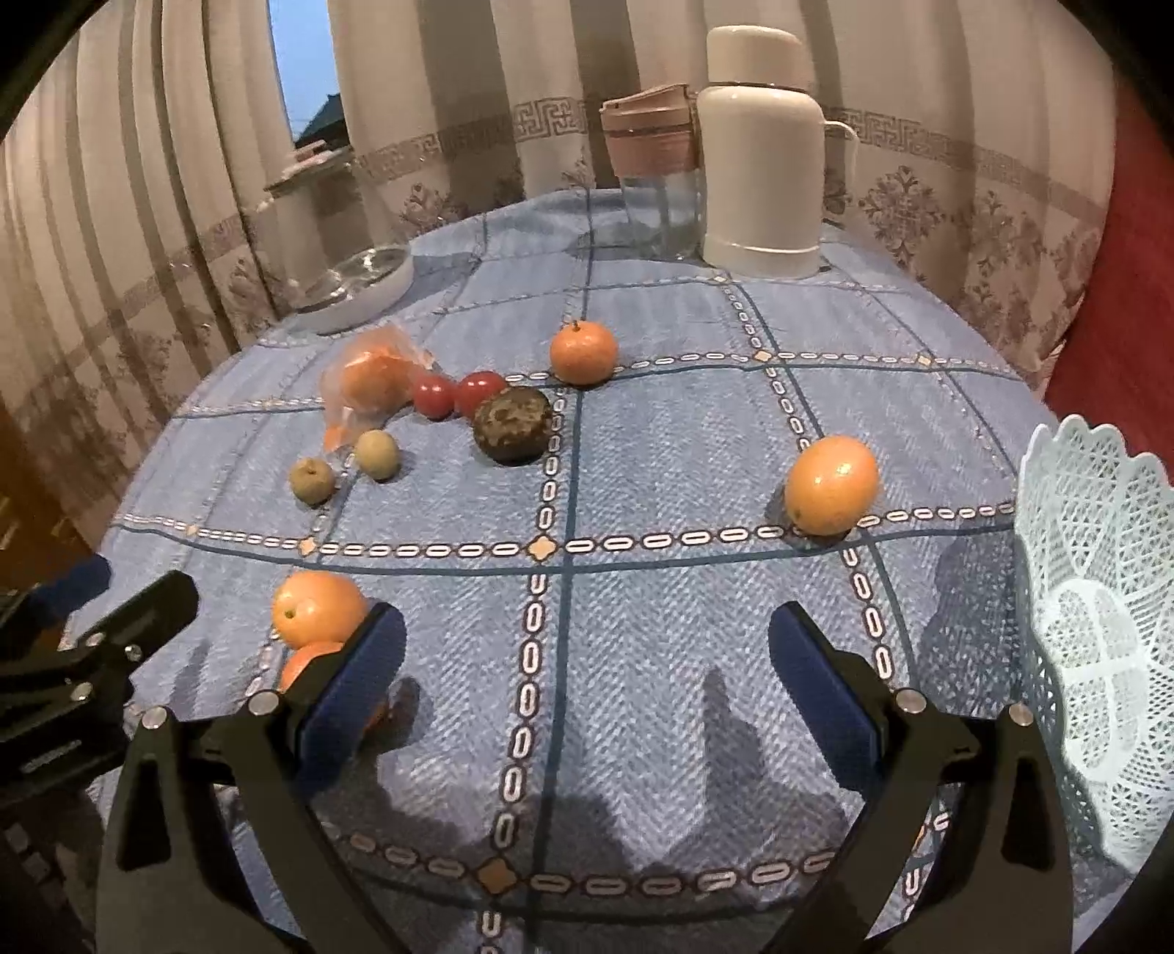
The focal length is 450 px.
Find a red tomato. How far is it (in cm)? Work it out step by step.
Pixel: (478, 385)
Edge pixels: (456, 407), (496, 373)
Size in the image = √((496 - 456)² + (407 - 373)²) = 52 px
True size ≈ 3.0 cm
Depth = focal length · true size / size in the image = 450 · 3.0 / 52 = 26.0 cm
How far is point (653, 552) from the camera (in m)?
0.18
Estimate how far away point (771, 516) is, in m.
0.18
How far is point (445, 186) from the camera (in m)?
0.52
